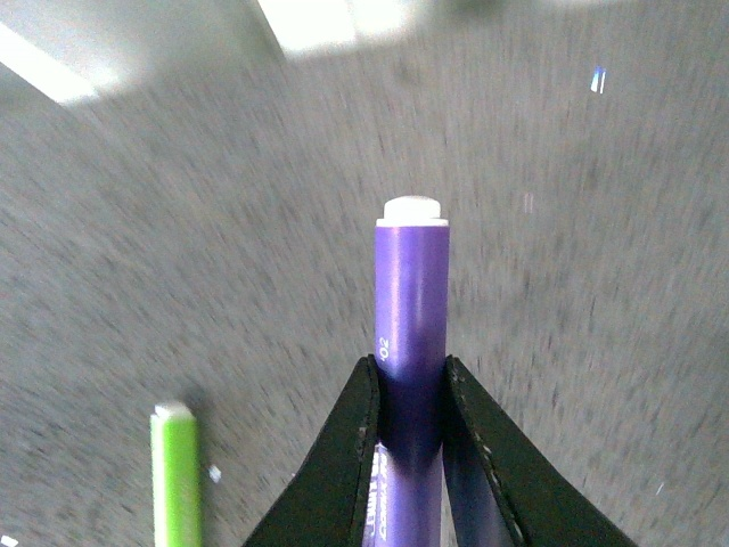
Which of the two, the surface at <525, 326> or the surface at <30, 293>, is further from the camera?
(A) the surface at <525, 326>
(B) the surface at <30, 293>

B

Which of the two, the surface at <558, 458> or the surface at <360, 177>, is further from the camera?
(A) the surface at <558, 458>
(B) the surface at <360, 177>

B

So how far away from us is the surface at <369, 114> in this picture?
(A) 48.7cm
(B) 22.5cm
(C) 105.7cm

B

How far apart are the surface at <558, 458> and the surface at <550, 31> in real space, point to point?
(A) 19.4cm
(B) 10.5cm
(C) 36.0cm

A

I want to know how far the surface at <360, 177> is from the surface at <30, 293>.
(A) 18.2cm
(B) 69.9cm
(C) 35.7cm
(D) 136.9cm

A

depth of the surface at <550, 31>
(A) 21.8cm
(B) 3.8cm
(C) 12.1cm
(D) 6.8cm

A

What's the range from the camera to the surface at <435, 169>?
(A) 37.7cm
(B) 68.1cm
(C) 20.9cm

C

